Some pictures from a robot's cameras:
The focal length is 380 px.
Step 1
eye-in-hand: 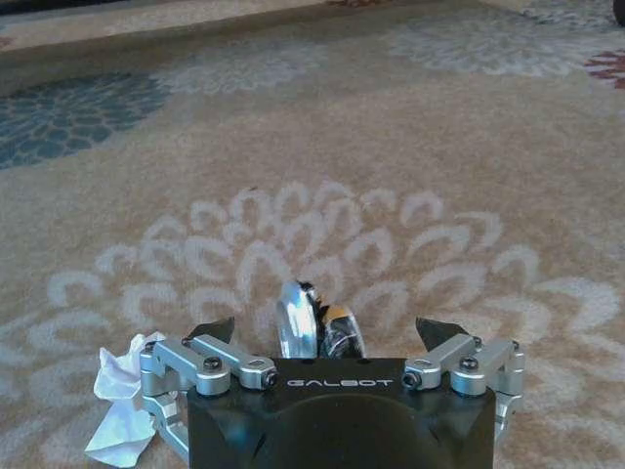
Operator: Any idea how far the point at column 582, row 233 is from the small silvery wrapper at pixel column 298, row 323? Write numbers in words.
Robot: Two hundred sixty millimetres
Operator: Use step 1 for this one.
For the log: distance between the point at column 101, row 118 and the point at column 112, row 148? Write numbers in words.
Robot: One hundred twenty millimetres
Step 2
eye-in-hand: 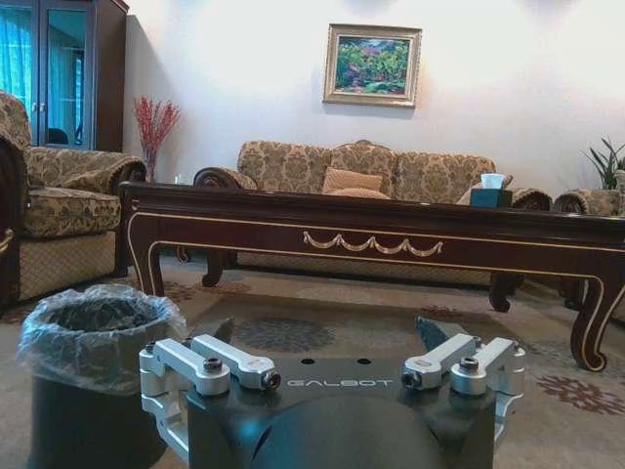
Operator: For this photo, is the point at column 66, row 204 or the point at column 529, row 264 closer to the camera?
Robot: The point at column 529, row 264
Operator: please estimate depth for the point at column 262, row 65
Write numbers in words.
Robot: Three thousand three hundred fifty-two millimetres
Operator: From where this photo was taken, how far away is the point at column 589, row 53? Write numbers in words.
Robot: Three thousand one hundred forty-three millimetres
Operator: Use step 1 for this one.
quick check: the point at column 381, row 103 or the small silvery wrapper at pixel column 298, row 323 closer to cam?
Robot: The small silvery wrapper at pixel column 298, row 323
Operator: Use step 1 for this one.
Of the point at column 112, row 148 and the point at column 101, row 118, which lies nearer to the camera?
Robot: The point at column 112, row 148
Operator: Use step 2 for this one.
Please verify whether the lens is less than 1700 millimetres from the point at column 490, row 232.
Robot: Yes
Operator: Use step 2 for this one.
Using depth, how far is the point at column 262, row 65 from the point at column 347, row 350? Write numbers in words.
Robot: Two thousand eight hundred forty-six millimetres
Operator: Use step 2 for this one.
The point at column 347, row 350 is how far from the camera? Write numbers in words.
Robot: One thousand two hundred eighty-eight millimetres
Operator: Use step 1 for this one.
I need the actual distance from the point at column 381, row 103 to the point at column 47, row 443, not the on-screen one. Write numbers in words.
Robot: Five hundred ten millimetres
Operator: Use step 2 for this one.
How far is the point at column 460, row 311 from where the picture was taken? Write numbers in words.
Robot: One thousand nine hundred one millimetres
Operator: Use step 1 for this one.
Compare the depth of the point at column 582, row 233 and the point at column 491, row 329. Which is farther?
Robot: The point at column 582, row 233
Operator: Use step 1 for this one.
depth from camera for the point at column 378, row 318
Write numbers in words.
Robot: Two hundred sixty-six millimetres
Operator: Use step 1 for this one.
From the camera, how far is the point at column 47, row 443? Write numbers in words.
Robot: Two hundred twenty millimetres
